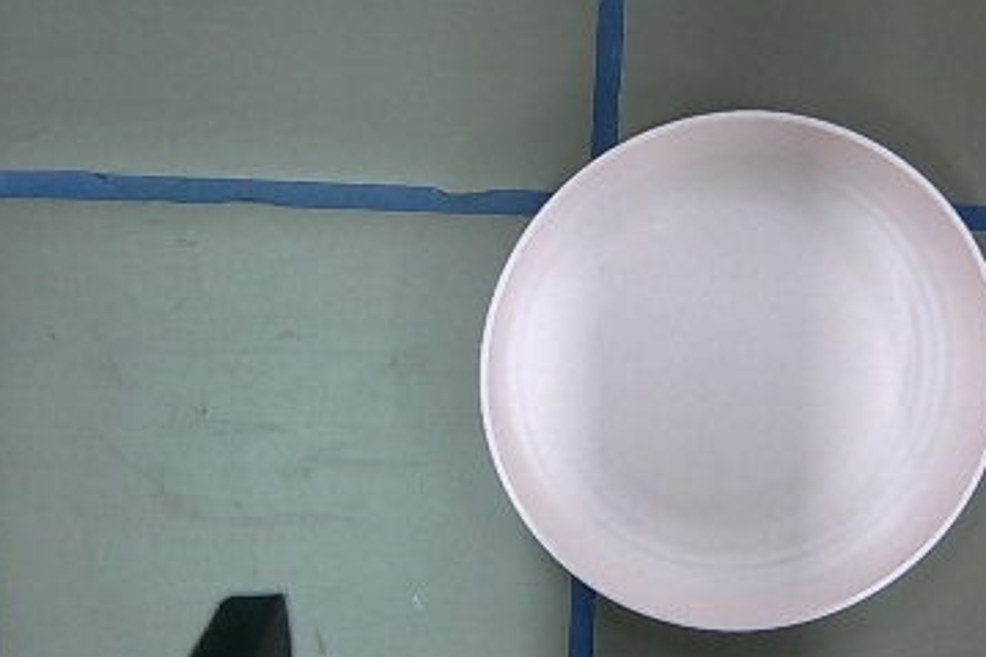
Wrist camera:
[request] How far from the tips of my gripper is the plate @ [745, 333]?
[reply] ~34.6 centimeters
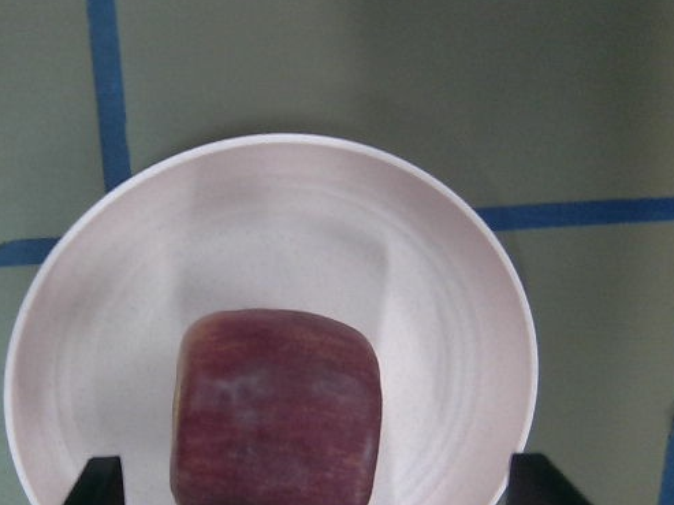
[request] How far from the tips of my gripper is the plate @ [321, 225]?
[reply] ~10.9 centimeters
